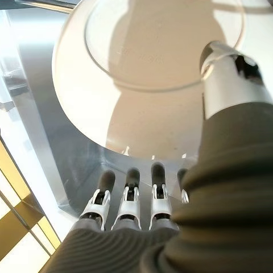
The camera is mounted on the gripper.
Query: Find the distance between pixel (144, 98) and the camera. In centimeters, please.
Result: 12.4 cm
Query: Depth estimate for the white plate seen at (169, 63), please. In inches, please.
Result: 4.8 in
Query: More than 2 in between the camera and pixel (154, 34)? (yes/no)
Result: yes
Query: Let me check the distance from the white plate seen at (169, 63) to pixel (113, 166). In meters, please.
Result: 0.623 m
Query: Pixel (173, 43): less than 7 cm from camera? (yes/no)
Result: no
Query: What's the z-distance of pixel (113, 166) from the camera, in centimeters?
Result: 70.8 cm
